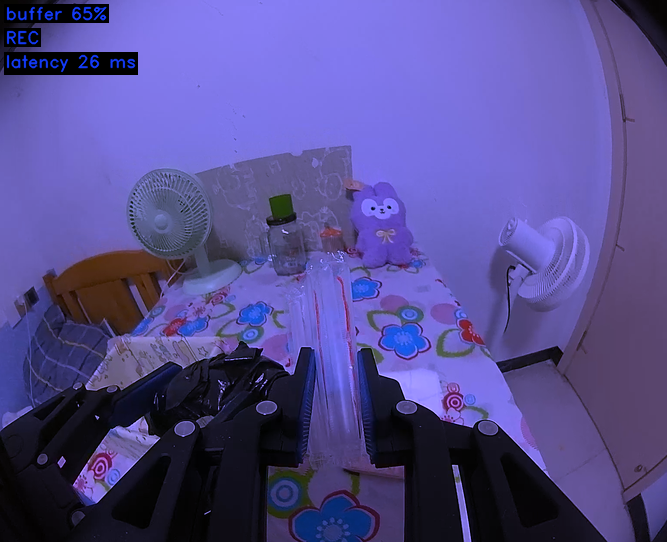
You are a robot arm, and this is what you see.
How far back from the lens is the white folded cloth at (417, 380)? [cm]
28.8 centimetres
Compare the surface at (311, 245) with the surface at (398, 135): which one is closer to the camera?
The surface at (398, 135)
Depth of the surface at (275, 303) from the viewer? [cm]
53.3 centimetres
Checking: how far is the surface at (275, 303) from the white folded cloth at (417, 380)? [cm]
33.4 centimetres
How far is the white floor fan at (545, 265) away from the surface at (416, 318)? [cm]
46.6 centimetres
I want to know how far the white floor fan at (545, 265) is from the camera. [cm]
56.2 centimetres
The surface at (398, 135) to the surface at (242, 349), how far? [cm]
67.2 centimetres
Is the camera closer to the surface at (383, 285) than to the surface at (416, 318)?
No
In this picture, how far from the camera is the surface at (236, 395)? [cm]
10.9 centimetres
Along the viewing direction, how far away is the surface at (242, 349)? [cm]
14.3 centimetres
